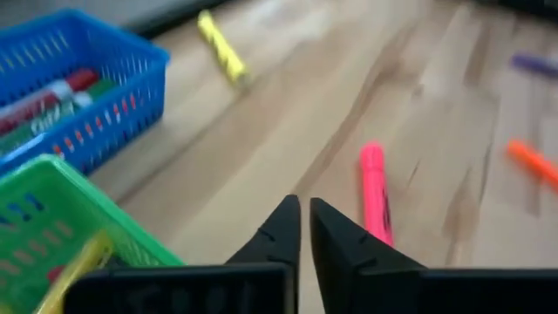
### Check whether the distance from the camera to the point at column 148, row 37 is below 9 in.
no

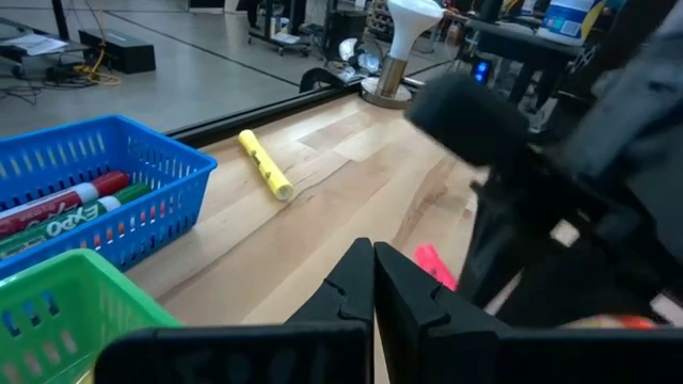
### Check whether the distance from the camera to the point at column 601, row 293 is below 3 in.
no

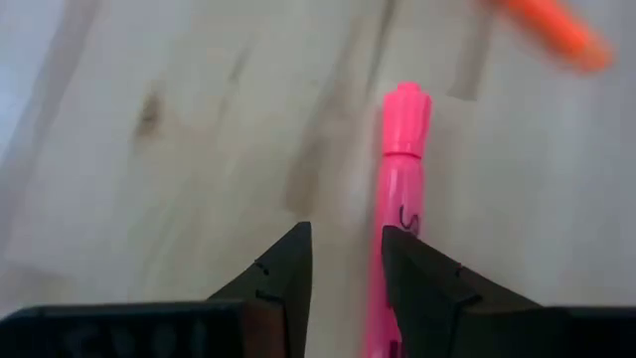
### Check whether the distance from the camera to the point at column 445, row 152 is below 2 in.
no

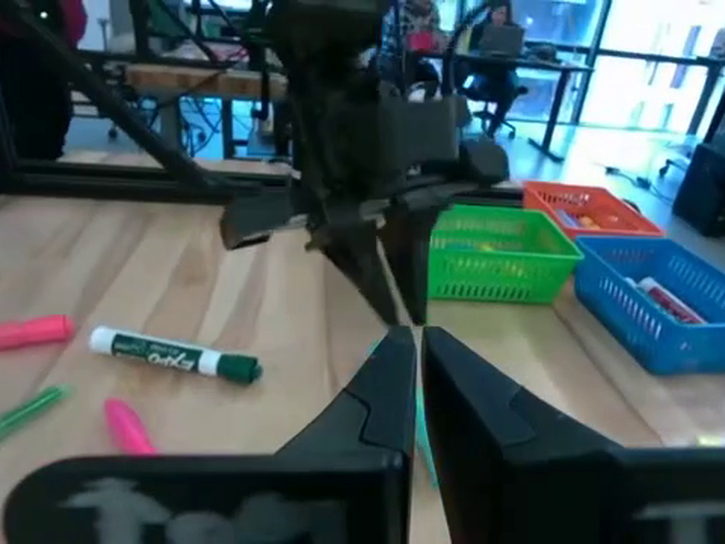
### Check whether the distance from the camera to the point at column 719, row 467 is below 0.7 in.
no

